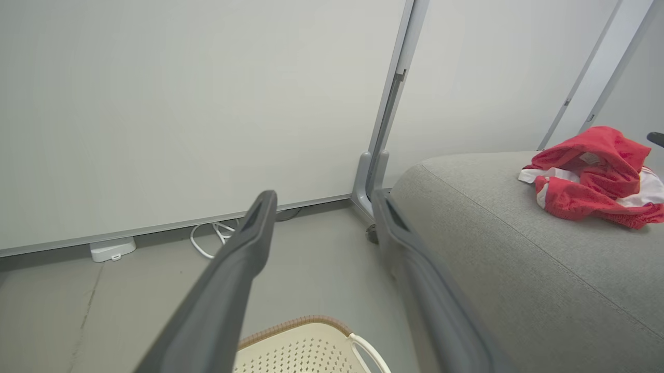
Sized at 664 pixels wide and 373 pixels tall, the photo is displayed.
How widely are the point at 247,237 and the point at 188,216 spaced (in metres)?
0.672

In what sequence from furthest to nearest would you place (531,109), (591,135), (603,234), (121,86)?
(531,109) → (121,86) → (591,135) → (603,234)

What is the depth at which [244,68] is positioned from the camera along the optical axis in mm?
538

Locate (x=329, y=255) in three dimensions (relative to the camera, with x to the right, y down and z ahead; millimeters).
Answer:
(-7, 220, 735)

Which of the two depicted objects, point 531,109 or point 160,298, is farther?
point 531,109

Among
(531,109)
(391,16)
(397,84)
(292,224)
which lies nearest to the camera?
(391,16)

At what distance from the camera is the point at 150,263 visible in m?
0.617

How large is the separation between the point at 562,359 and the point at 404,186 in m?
0.379

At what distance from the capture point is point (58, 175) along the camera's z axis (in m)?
0.477

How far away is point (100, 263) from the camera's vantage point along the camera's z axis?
23.23 inches

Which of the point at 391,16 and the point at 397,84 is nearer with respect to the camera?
the point at 391,16

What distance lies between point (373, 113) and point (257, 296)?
23.09 inches

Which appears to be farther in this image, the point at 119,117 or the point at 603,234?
the point at 119,117

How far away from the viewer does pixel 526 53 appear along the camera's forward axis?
91.3 cm

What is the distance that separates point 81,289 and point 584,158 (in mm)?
1026

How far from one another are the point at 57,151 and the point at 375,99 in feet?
2.401

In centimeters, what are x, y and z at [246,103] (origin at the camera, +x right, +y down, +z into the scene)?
(-19.7, -17.5, 57.6)

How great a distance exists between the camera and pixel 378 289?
660mm

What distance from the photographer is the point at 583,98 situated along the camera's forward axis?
1.158 m

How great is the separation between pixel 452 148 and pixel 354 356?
2.871 feet

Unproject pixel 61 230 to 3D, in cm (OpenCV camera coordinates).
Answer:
(-59.6, 11.2, 52.6)

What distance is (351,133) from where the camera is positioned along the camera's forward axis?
759 millimetres

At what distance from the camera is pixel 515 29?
82.8 cm
